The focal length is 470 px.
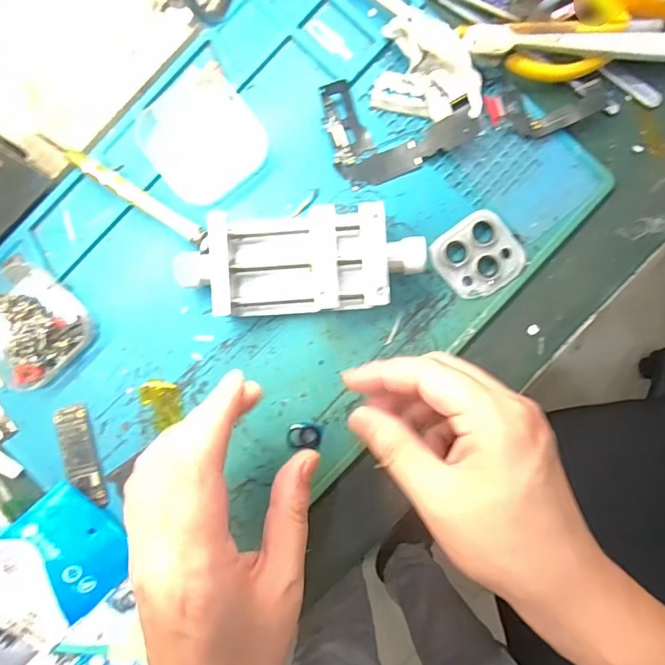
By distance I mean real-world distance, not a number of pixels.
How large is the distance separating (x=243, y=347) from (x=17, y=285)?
0.141 meters

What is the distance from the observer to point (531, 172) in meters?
0.284

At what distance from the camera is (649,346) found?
1039mm

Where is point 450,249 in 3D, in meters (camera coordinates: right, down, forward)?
(0.072, -0.050, 0.283)

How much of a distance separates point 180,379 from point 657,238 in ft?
0.988

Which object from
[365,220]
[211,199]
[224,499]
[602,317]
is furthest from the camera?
[602,317]

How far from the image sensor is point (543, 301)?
0.938 ft

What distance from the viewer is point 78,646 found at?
281mm

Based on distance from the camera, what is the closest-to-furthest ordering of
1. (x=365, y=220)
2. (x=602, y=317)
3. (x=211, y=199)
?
(x=365, y=220), (x=211, y=199), (x=602, y=317)

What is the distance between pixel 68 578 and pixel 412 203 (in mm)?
302

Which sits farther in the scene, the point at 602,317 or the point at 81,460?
the point at 602,317

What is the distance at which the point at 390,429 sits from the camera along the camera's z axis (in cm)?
23.1

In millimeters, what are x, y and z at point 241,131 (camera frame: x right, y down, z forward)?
(-55, -121, 282)

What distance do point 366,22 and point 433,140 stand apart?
0.086m

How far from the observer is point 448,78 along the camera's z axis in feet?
0.918

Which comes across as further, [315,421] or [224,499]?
[315,421]

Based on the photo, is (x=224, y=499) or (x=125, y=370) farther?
(x=125, y=370)

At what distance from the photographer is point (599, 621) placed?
18.9 cm

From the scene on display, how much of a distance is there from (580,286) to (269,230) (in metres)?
0.192

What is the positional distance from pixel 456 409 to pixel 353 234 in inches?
4.32

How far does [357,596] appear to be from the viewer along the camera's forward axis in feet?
2.420

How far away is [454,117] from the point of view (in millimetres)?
270

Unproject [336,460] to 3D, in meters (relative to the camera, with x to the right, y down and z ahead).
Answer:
(0.002, 0.078, 0.285)
